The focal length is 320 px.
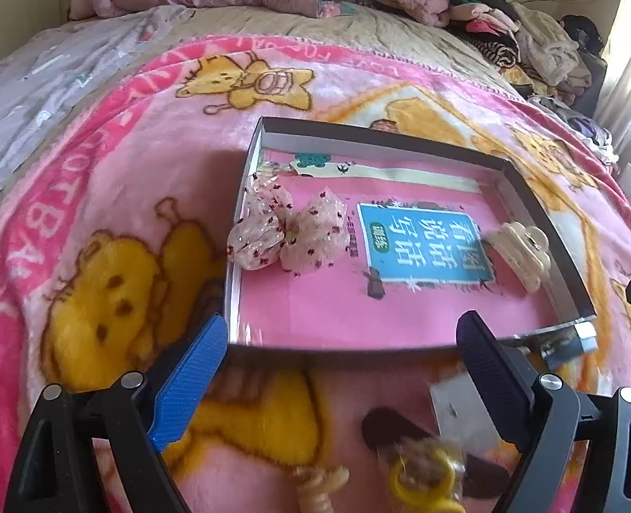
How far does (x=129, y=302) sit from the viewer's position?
189 millimetres

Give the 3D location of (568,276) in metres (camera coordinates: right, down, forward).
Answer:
(0.245, 0.025, 0.235)

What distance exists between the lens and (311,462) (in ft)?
0.514

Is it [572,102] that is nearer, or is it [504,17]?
[504,17]

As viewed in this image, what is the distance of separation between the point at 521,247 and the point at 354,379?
7.52 inches

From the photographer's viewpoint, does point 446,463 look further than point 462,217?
No

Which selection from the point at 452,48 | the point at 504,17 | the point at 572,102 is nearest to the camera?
the point at 452,48

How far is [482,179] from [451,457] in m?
0.320

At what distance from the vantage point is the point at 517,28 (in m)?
1.076

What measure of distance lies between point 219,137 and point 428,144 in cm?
23.0

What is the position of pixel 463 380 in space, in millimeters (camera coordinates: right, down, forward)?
(92, 81, 174)

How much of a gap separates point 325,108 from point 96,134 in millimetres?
298

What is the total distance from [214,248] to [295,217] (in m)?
0.068

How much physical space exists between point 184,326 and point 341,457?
0.415ft

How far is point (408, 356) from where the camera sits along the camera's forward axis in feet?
0.570

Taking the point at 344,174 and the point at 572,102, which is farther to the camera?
the point at 572,102

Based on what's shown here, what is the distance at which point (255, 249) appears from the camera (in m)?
0.191

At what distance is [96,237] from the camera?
221 mm

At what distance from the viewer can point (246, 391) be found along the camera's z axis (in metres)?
0.174

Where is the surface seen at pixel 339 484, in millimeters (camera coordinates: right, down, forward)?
(10, 124, 138)

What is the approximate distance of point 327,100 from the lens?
0.406 meters

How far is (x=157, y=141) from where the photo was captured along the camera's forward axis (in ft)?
0.977

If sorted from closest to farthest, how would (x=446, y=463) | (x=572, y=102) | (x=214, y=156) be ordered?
(x=446, y=463)
(x=214, y=156)
(x=572, y=102)
